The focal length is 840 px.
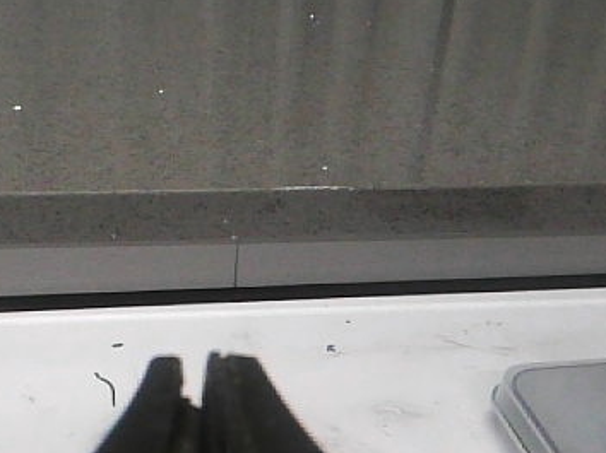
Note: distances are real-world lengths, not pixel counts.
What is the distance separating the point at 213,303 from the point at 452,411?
0.19 m

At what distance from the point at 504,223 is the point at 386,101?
0.17 metres

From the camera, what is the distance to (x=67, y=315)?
1.927 feet

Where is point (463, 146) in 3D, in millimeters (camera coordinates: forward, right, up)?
(672, 123, 63)

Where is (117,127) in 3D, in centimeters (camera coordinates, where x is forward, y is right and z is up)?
(65.2, -14.7, 7.9)

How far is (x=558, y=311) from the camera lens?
25.67 inches

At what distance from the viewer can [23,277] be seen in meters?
0.58

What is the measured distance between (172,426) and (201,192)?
477mm

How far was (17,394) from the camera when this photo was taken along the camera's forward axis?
20.13 inches

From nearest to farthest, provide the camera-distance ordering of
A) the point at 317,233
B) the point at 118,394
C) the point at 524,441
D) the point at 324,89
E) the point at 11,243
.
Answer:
the point at 524,441, the point at 118,394, the point at 11,243, the point at 317,233, the point at 324,89

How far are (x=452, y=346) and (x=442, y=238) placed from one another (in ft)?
0.27

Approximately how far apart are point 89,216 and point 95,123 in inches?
4.81

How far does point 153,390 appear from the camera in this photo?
0.11 meters

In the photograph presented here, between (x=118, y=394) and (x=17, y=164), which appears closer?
(x=118, y=394)

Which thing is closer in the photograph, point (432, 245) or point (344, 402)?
point (344, 402)

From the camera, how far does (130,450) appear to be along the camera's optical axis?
93 mm

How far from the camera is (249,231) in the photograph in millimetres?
594

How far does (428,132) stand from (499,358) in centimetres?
19.5

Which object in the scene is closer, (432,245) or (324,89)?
(432,245)

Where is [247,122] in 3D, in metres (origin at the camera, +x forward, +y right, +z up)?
(0.684, -0.045, 0.085)

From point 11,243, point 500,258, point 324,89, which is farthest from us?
point 324,89

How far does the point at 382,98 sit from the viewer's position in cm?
75.4

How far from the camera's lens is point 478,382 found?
0.57 m
